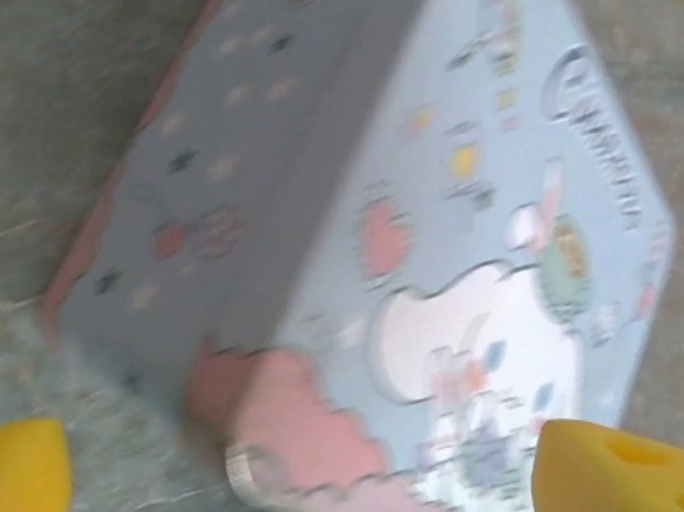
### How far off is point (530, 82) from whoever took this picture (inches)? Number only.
6.1

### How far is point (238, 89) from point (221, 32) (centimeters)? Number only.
2.5

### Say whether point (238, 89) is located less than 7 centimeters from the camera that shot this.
no

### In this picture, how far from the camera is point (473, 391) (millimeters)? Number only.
161

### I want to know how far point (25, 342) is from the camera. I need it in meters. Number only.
0.154

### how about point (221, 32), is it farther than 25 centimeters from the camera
no

